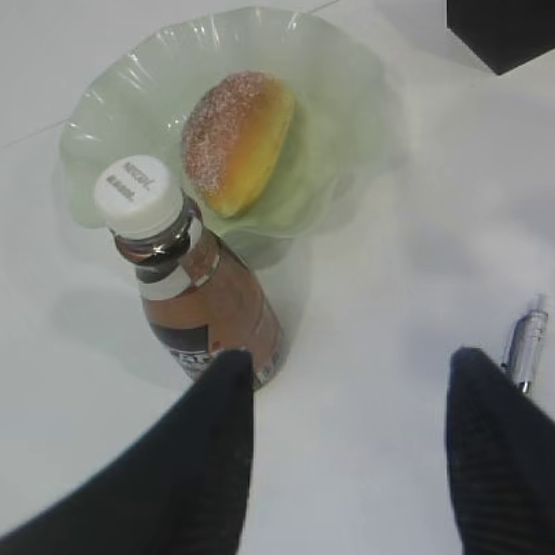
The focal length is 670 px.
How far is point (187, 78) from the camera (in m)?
0.501
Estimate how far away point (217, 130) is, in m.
0.417
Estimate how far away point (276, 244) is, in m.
0.440
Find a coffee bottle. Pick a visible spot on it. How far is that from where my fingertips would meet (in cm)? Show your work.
Where the fingertips would meet: pixel (349, 397), depth ≈ 12.0 cm
Coffee bottle: pixel (206, 304), depth ≈ 30.9 cm
Forward = object depth − fingertip depth = 30.9 − 12.0 = 18.9 cm
Right of the fingertips ≈ -6.2 cm
Down from the fingertips ≈ 0.7 cm
Distance = √(forward² + right² + down²) = √(18.9² + (-6.2)² + 0.7²) = 19.9 cm
